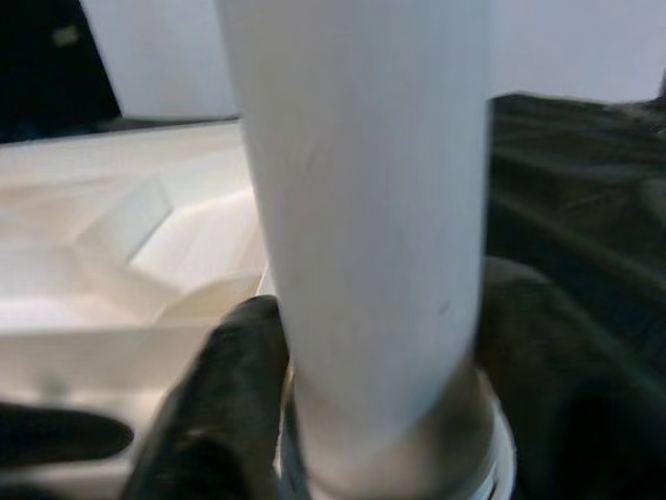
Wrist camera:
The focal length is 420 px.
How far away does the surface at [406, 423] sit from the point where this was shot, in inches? Maybe 2.9 inches.
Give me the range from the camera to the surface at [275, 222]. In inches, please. It's roughly 2.5 inches from the lens.
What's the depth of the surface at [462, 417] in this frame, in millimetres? That's 76 millimetres.
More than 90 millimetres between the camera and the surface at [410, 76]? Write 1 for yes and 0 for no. 0
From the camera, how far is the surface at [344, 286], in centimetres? The depth is 6.2 centimetres.
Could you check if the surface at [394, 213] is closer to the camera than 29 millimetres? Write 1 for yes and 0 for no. 0
